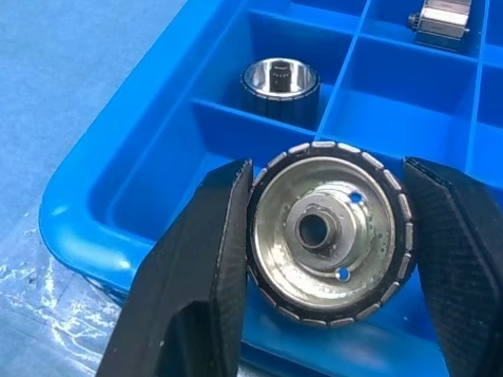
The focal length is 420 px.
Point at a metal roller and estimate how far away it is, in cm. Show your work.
Location: (329, 247)
Endpoints: (330, 143), (330, 324)
Span in pixels = 324 − 143 = 181 px
Physical span ≈ 3.9 cm
Depth = focal length × physical span / span in pixels = 420 × 3.9 / 181 = 9.0 cm
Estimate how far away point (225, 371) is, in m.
0.07
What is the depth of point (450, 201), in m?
0.08
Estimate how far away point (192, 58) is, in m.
0.14
